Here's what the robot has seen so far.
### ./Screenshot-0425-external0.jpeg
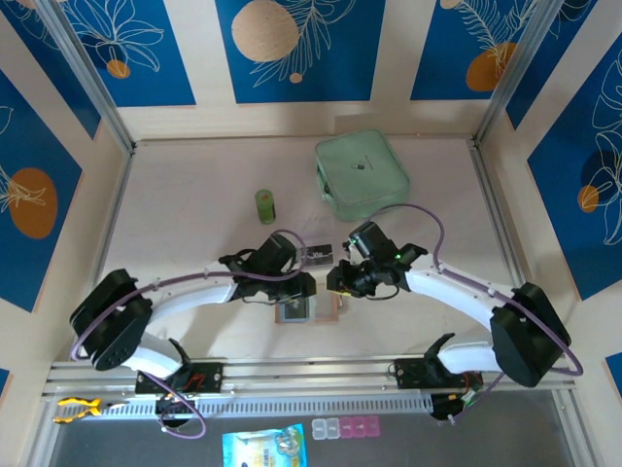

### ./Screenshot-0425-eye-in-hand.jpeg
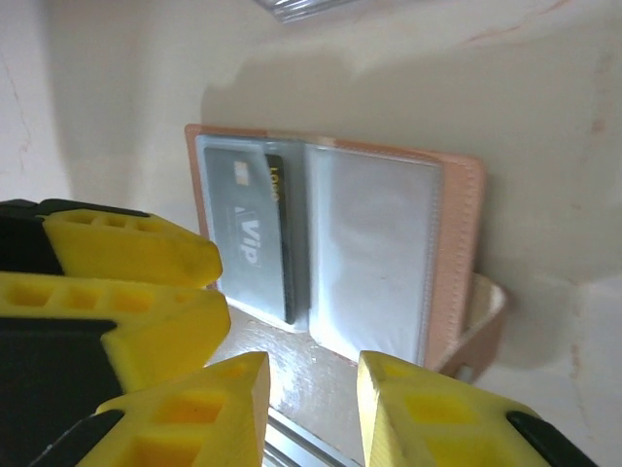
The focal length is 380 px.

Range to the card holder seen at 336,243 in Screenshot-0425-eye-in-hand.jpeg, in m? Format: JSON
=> {"value_m": 0.16}
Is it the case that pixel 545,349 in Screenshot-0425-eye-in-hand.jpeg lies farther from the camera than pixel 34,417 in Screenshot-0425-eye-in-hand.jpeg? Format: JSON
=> {"value": true}
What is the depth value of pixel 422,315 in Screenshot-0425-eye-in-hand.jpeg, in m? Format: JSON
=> {"value_m": 0.15}
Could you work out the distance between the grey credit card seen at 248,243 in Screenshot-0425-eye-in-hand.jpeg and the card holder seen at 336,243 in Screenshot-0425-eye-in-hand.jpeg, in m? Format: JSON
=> {"value_m": 0.05}
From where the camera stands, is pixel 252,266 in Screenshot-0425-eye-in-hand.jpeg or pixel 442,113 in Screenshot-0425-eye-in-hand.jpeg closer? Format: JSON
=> {"value": "pixel 442,113 in Screenshot-0425-eye-in-hand.jpeg"}
